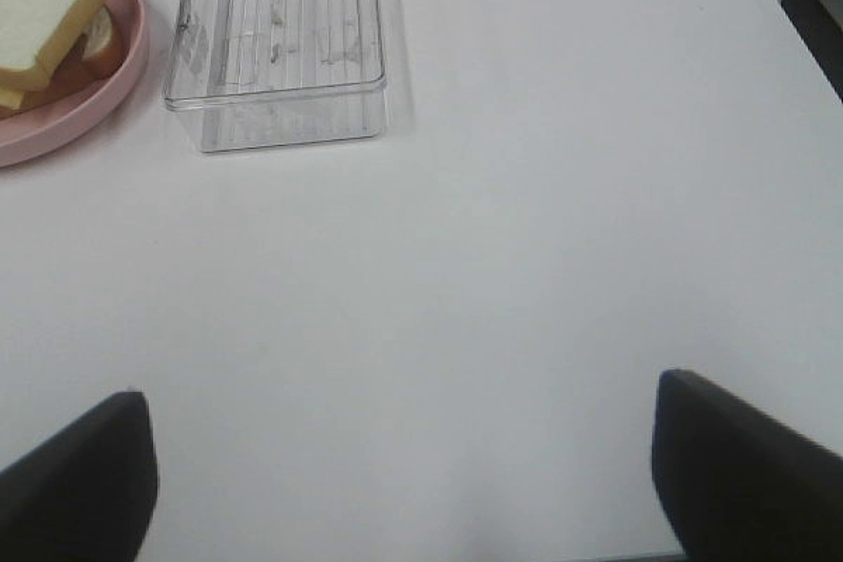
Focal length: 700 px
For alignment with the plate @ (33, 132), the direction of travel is left.
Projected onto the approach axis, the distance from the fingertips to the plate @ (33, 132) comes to 33.4 cm.
